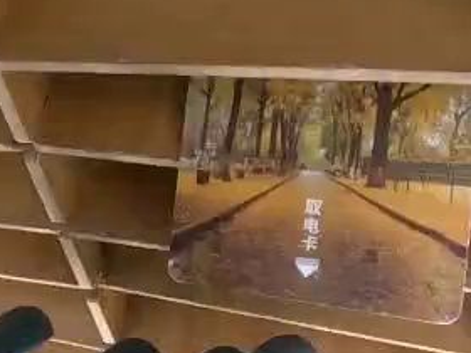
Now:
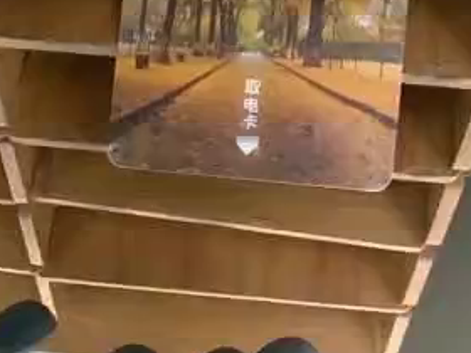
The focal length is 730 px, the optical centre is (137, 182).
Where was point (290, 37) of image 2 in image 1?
[353, 156]
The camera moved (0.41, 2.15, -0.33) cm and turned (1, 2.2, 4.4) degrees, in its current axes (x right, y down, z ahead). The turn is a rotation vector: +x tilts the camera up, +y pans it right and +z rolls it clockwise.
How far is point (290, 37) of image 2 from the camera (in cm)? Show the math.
Match in image 1: (353, 156)
Lens distortion: small
Without the rotation = (353, 156) rotated by (-1, -2.2, -4.4) degrees = (321, 154)
Shift in y = 154 - 37 = 117 px
Pixels from centre = 154 - 182 = -28 px
Depth = (focal length * move down - pixels from centre * move ahead) / shift = (730 * 2.15 - (-28) * (-0.33)) / 117 = (1569.5 - 9.24) / 117 = 1560.26 / 117 = 13.3 cm
